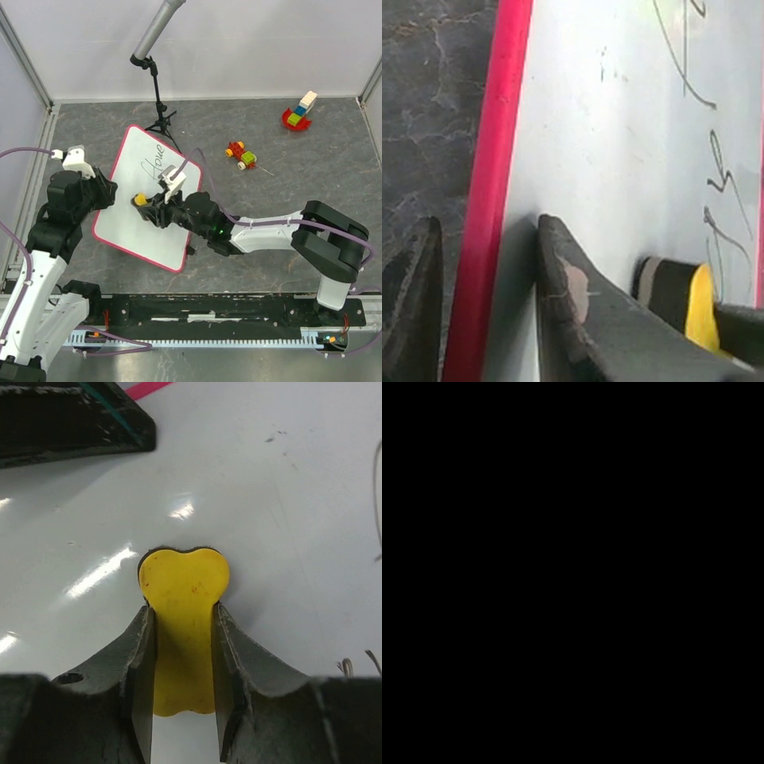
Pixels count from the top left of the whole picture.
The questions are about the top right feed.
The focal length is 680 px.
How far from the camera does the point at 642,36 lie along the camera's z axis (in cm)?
21.9

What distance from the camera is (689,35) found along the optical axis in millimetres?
270

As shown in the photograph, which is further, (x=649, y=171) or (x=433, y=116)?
(x=433, y=116)

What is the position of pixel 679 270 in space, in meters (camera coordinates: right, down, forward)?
(0.030, 0.023, 0.202)

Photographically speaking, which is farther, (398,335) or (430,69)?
(430,69)

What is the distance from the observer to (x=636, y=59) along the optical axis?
0.704 ft

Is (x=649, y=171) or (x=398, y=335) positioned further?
(x=649, y=171)

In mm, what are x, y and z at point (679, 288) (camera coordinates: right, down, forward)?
(29, 27, 198)

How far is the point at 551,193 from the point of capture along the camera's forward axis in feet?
0.51

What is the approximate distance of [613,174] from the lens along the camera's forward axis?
193mm

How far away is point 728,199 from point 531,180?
0.625ft

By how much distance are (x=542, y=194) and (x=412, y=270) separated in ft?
0.16

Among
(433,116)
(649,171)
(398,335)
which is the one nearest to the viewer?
(398,335)

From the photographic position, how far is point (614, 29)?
19.7 cm

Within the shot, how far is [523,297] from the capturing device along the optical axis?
0.14m

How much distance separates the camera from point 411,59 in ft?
1.12

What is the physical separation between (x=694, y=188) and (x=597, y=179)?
3.71 inches

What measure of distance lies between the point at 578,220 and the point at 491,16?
222mm

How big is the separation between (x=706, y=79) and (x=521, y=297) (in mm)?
176

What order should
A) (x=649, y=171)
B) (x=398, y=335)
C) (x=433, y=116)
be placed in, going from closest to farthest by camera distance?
(x=398, y=335) → (x=649, y=171) → (x=433, y=116)

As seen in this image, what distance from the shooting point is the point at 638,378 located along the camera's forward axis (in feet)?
0.23

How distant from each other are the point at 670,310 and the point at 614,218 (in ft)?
0.10

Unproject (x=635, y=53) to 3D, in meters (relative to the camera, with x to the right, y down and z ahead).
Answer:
(0.019, -0.043, 0.213)
